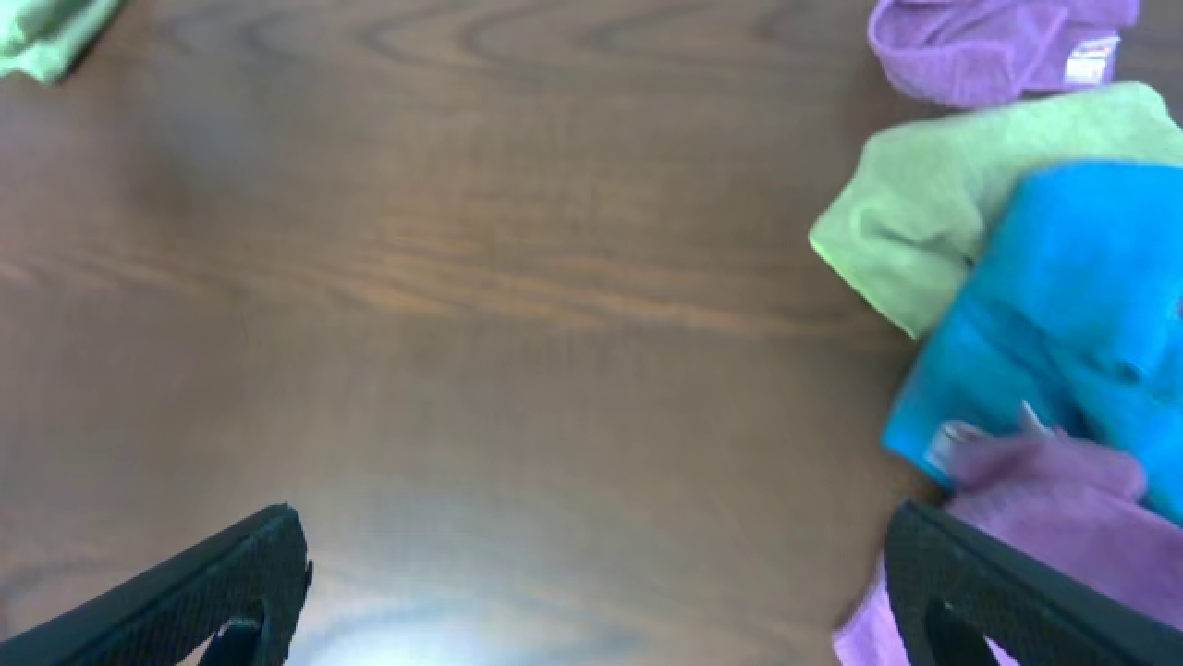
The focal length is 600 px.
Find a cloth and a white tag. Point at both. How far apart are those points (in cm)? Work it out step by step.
Cloth: at (901, 232), depth: about 35.6 cm
White tag: at (1091, 56), depth: about 39.7 cm
Gap across the image: about 19.4 cm
Depth gap = 39.7 - 35.6 = 4.1 cm
Straight-line distance = sqrt(gap across the image^2 + depth gap^2) = sqrt(19.4^2 + 4.1^2) = 19.8 cm
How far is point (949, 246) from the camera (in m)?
0.361
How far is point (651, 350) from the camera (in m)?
0.386
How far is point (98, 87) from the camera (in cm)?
52.1
